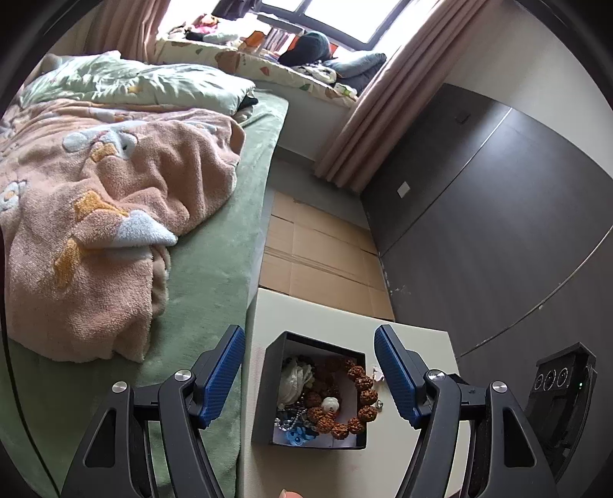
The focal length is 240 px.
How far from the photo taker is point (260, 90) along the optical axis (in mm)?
1076

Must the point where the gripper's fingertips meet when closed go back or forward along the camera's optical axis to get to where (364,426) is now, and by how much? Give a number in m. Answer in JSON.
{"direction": "forward", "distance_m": 0.061}

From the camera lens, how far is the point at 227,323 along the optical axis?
265 mm

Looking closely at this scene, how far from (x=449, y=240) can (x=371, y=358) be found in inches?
32.49

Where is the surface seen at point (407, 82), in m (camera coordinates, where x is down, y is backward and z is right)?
(-1.123, -1.013, 0.603)

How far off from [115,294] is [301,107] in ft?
5.152

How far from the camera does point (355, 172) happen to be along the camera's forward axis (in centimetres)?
158.4

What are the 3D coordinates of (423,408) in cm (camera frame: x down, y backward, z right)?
(4.9, -6.4, 4.0)

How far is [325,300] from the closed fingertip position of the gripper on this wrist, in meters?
0.853

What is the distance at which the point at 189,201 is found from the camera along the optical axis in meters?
0.305

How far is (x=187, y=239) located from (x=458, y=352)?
91.7 cm

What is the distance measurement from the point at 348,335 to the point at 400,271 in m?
0.931

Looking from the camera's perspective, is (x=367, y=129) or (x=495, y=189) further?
(x=367, y=129)

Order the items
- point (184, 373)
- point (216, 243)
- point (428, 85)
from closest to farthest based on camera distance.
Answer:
point (184, 373) → point (216, 243) → point (428, 85)

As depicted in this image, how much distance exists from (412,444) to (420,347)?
19.0cm

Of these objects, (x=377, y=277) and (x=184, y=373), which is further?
(x=377, y=277)

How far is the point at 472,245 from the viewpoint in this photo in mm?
790

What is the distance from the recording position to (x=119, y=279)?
17.1 centimetres

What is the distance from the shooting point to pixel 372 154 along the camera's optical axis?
1466mm

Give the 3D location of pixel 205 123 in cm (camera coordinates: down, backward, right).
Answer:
(-30.0, -39.5, -21.5)

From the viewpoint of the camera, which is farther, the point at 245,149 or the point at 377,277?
the point at 377,277

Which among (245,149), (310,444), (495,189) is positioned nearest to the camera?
(310,444)

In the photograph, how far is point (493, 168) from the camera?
0.727 m

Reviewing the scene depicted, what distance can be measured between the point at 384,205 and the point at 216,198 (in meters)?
1.316

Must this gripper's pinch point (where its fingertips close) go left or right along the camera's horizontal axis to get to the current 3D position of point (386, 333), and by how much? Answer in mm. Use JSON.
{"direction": "right", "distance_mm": 37}

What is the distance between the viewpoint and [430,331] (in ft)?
1.437

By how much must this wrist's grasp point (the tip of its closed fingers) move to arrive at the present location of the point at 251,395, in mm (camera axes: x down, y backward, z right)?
(104, -92, -61)
